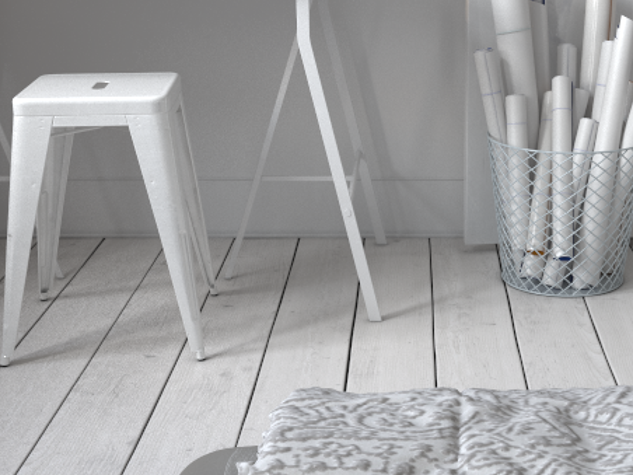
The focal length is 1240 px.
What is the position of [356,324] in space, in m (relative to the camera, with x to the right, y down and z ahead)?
(0.09, 0.19, 2.70)

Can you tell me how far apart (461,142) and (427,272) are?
16.0 inches

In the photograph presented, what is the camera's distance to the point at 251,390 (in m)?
2.38

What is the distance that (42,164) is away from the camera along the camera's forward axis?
245cm

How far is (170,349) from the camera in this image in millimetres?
2587

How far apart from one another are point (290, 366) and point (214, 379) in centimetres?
15

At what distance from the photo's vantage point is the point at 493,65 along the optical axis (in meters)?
2.85

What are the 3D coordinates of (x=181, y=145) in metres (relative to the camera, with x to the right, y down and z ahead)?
(-0.30, -0.21, 2.77)

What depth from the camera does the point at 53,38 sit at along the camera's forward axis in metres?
3.23

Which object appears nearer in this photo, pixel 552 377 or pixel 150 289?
pixel 552 377

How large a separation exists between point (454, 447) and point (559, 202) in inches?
81.3

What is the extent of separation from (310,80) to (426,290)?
618 millimetres

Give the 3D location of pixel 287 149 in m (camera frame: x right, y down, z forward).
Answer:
(-0.07, -0.23, 3.27)

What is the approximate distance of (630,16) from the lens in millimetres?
3009

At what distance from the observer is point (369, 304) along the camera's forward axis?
2.70 metres

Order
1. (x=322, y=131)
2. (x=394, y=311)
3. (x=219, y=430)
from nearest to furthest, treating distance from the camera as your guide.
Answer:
(x=219, y=430) → (x=322, y=131) → (x=394, y=311)

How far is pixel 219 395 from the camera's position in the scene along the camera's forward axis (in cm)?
236

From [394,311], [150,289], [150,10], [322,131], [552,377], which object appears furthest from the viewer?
[150,10]

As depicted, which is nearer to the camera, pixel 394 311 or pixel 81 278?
pixel 394 311

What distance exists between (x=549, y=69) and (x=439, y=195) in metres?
0.49

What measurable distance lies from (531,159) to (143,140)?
0.97 meters

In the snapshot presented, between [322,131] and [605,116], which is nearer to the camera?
[322,131]

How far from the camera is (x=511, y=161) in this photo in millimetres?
2769
